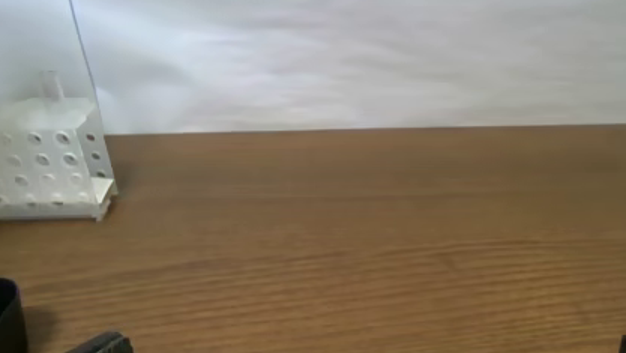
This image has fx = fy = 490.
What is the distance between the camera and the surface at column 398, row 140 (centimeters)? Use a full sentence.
In camera coordinates, the surface at column 398, row 140 has a depth of 60.0 centimeters.
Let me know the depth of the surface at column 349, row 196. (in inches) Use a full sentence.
The camera sees the surface at column 349, row 196 at a depth of 19.2 inches.
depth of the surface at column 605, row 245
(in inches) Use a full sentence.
Looking through the camera, the surface at column 605, row 245 is about 15.8 inches away.
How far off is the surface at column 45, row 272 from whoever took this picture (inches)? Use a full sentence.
The distance from the camera to the surface at column 45, row 272 is 15.6 inches.
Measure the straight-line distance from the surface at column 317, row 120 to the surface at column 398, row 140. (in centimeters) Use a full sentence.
The direct distance between the surface at column 317, row 120 and the surface at column 398, row 140 works out to 10.6 centimeters.
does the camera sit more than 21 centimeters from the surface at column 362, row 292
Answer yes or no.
yes
